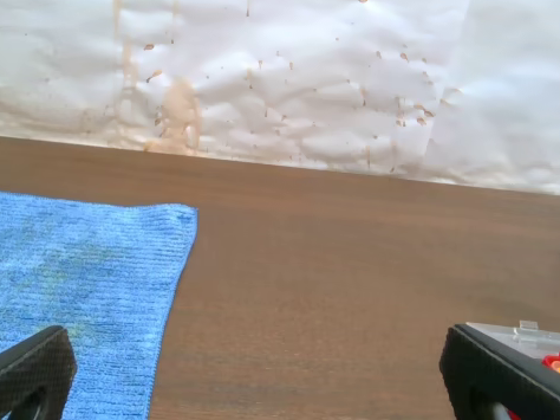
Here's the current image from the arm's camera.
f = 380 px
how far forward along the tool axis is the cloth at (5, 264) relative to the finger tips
That'd be 204 millimetres.

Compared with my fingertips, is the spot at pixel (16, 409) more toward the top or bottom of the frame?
The spot at pixel (16, 409) is nearer the bottom of the frame than the fingertips.

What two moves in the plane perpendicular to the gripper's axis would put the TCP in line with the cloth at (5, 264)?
It's 238 millimetres to the left and 128 millimetres down in the gripper's frame.

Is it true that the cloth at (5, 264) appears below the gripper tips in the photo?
No.

